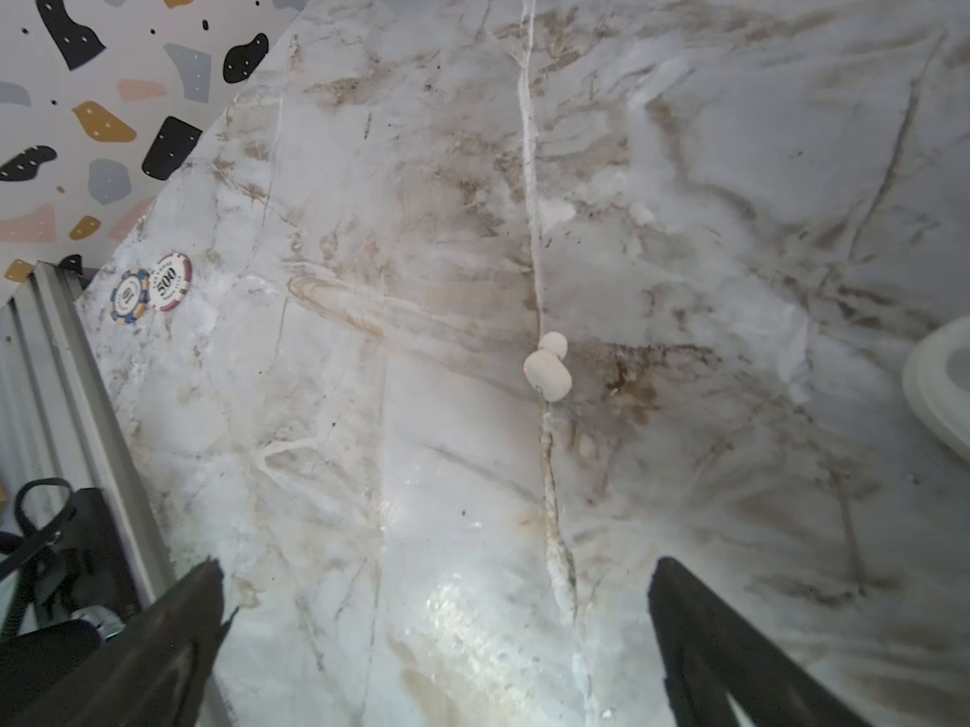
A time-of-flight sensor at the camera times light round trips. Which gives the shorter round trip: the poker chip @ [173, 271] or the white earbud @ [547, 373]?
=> the white earbud
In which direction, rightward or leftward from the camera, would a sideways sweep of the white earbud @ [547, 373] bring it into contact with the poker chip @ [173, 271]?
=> leftward
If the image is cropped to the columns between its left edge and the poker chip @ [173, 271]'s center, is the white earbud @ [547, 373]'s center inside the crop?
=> no
